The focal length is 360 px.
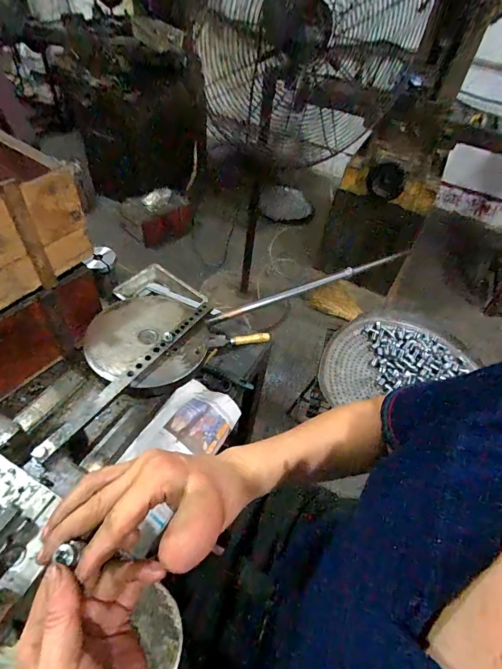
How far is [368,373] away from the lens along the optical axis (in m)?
0.835

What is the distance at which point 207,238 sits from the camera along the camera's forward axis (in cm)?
201.1

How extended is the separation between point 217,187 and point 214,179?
0.049 m

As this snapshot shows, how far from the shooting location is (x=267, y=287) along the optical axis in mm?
2178

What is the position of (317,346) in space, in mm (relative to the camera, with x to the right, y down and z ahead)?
(301, 52, 1644)

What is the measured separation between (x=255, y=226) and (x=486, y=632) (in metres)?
2.059

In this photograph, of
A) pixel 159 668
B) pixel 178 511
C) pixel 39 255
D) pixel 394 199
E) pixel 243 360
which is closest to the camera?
pixel 178 511

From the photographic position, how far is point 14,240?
1.674 feet

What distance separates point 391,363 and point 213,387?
0.424 m

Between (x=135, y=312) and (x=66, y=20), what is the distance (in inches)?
82.92

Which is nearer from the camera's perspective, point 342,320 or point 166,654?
point 166,654

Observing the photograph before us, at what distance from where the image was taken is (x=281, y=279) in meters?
2.155

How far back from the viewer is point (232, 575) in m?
0.479

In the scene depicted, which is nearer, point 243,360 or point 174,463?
point 174,463

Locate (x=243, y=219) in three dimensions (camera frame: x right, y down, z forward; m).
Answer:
(-0.042, -0.652, 2.062)

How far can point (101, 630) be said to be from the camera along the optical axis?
247 mm

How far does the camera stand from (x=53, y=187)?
0.515m

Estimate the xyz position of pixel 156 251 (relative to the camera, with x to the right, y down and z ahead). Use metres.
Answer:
(-0.525, -0.461, 2.029)

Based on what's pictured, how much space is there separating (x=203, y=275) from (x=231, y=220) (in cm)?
34.3

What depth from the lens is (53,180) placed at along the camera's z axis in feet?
1.683

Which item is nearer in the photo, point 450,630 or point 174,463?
point 450,630

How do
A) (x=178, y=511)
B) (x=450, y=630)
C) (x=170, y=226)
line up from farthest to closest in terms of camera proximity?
(x=170, y=226), (x=178, y=511), (x=450, y=630)

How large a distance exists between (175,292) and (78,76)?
1.793 meters
